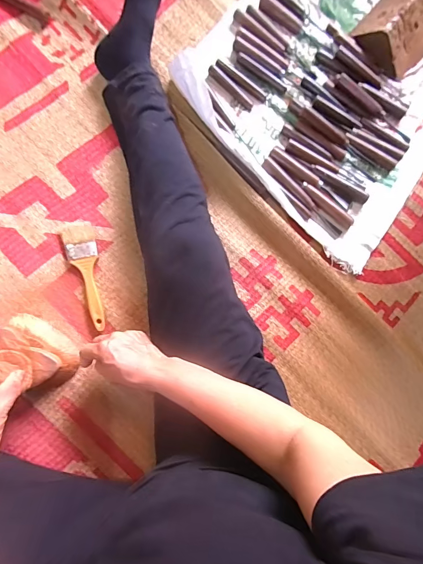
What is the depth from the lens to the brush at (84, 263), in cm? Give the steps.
Edge pixels: (71, 223), (102, 332)
True size across the view ≈ 18.4 cm
Size in the image = √((102 - 71)² + (332 - 223)²) = 113 px
Focal length ≈ 350 px
Depth = focal length × true size / size in the image = 350 × 18.4 / 113 = 57.0 cm
